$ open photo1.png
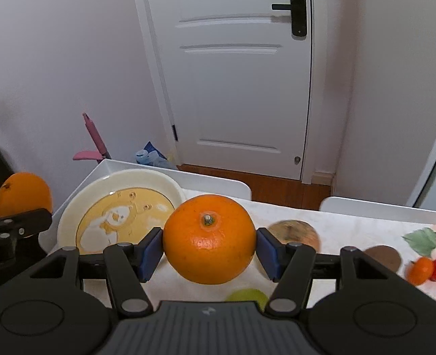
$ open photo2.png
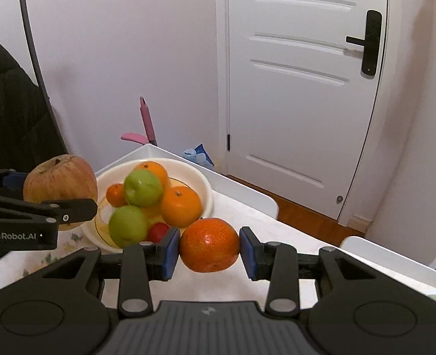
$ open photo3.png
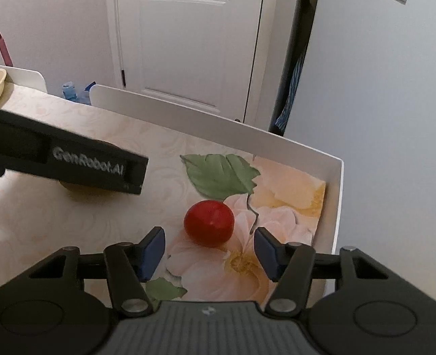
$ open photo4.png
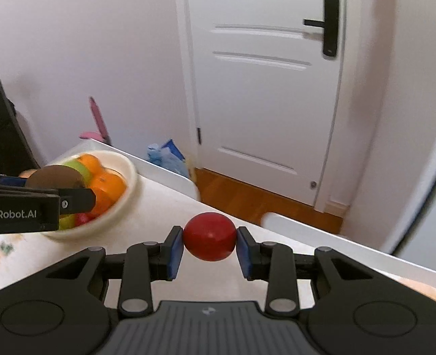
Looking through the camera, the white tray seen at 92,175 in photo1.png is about forty-one centimetres away.
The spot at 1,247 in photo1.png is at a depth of eleven centimetres.
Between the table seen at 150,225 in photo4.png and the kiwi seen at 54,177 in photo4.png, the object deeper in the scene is the table.
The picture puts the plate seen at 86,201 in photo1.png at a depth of thirty-eight centimetres.
